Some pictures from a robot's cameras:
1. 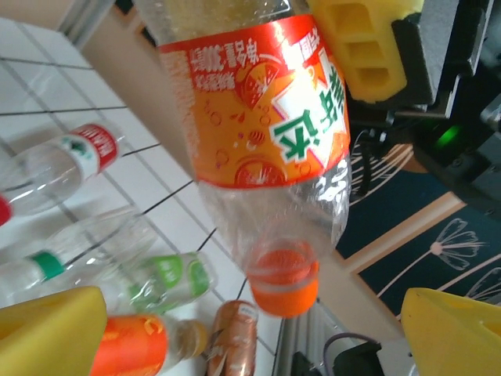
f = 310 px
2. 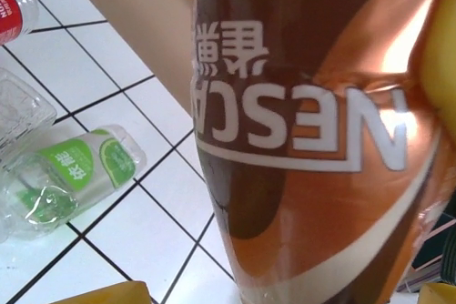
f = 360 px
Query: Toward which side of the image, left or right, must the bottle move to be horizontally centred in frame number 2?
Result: right
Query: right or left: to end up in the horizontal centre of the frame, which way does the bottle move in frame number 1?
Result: right
